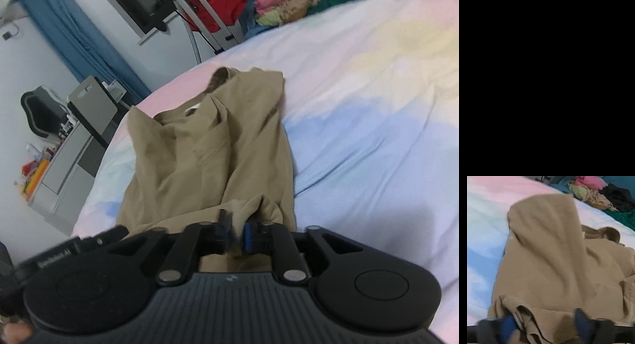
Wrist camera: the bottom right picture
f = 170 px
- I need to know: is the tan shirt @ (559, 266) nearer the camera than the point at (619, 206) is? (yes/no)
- Yes.
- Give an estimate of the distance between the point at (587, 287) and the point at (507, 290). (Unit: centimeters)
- The point at (587, 287) and the point at (507, 290) sit about 9.7 centimeters from each other.
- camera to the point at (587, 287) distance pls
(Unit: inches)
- From where the picture was taken, the point at (587, 287) is about 8.3 inches away.
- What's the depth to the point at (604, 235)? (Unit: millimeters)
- Measured from the camera, the point at (604, 235) is 350 millimeters away.
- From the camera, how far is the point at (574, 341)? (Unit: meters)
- Along the camera's viewing axis, the point at (574, 341) is 0.138 meters out.
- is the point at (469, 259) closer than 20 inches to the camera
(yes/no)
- Yes.
